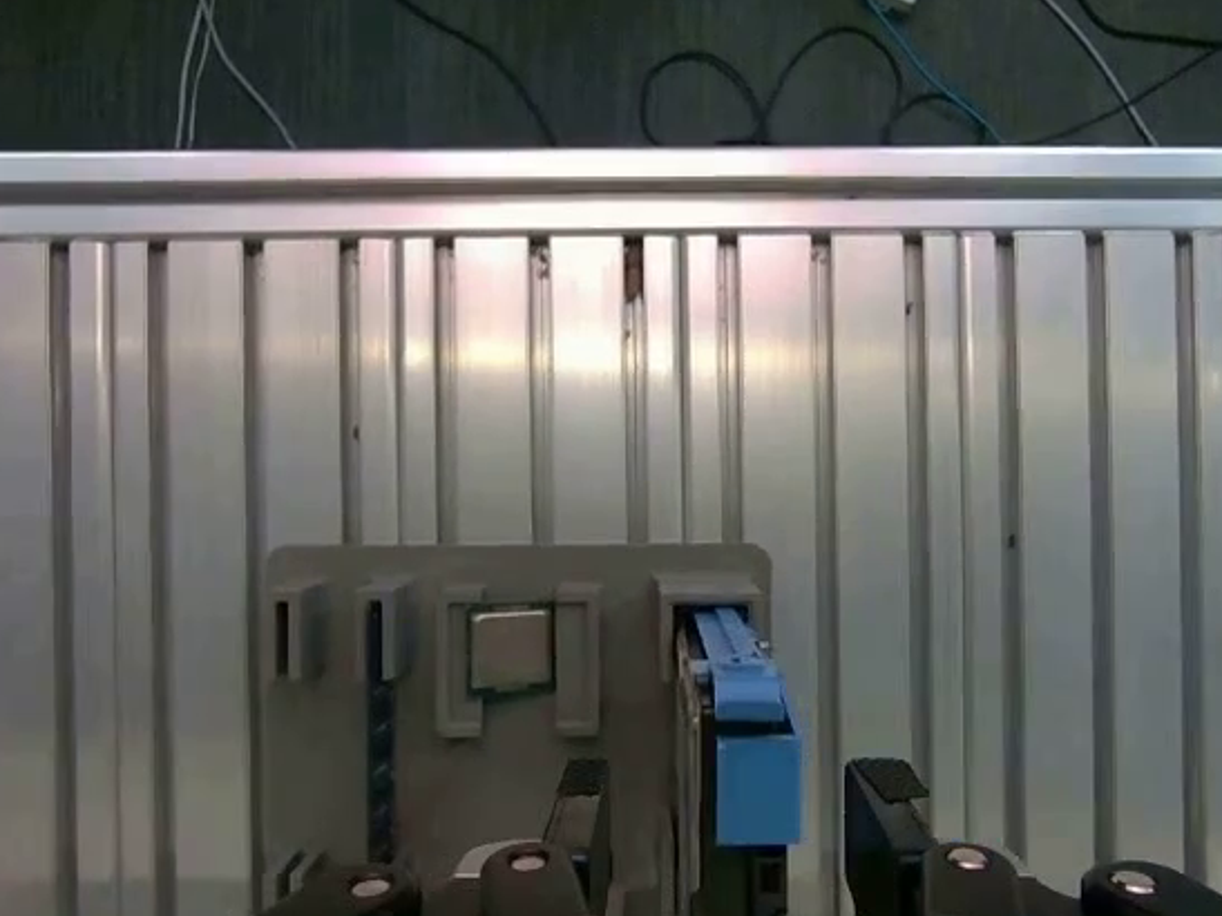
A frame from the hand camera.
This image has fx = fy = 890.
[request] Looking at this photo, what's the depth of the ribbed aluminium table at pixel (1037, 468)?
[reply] approx. 0.381 m
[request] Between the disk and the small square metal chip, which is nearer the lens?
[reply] the disk
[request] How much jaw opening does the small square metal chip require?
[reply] approx. 0.033 m
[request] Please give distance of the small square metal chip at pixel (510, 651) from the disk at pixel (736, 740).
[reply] approx. 0.162 m
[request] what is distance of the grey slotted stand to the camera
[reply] approx. 0.360 m
